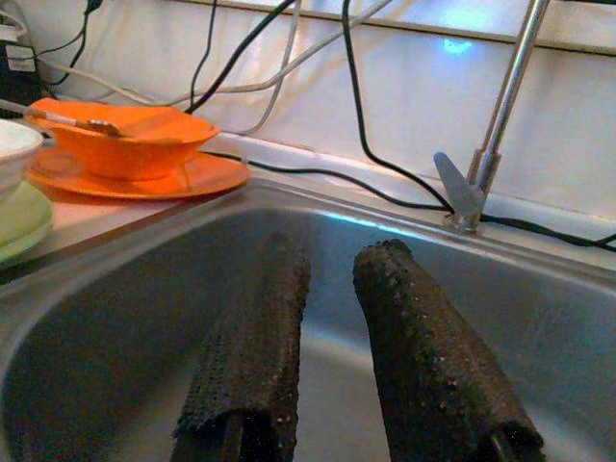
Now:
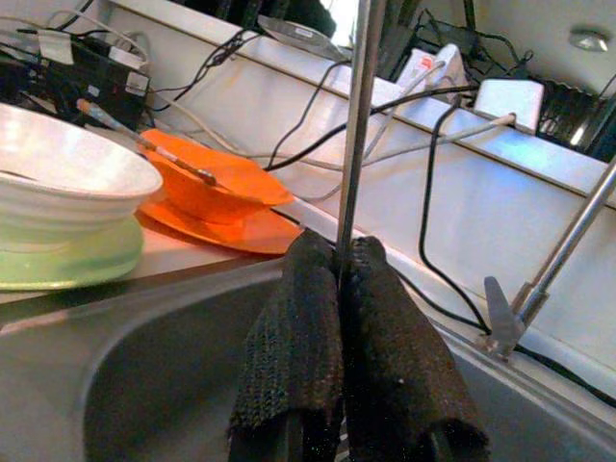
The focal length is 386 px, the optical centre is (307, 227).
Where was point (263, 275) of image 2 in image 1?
[205, 217]
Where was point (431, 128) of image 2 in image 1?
[340, 13]
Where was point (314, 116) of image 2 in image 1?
[220, 39]
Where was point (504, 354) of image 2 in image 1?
[472, 227]
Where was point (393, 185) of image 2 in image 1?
[323, 90]
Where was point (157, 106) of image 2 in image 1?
[55, 79]
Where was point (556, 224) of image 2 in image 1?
[495, 81]
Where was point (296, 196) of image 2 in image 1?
[231, 133]
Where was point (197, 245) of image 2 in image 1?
[127, 205]
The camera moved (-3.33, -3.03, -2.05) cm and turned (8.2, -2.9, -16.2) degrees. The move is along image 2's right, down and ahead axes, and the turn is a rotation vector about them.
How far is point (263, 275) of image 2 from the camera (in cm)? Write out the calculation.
Same point in image 1: (205, 217)
Lens distortion: small
Without the rotation = (205, 217) rotated by (-8.2, 2.9, 16.2) degrees = (224, 246)
Disparity in x = 224 - 263 = -39 px
Pixels from centre = 224 - 307 = -83 px
Depth = (focal length · move right - pixels from centre · move ahead) / disparity = (386 · (-3.33) - (-83) · (-2.05)) / (-39) = (-1285.38 - 170.15) / (-39) = -1455.53 / (-39) = 37.3 cm
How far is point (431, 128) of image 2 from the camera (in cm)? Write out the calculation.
Same point in image 1: (340, 13)
Lens distortion: small
Without the rotation = (340, 13) rotated by (-8.2, 2.9, 16.2) degrees = (405, 97)
Disparity in y = 97 - 128 = -31 px
Pixels from centre = 97 - 227 = -130 px
Depth = (focal length · move down - pixels from centre · move ahead) / disparity = (386 · (-3.03) - (-130) · (-2.05)) / (-31) = (-1169.58 - 266.5) / (-31) = -1436.08 / (-31) = 46.3 cm
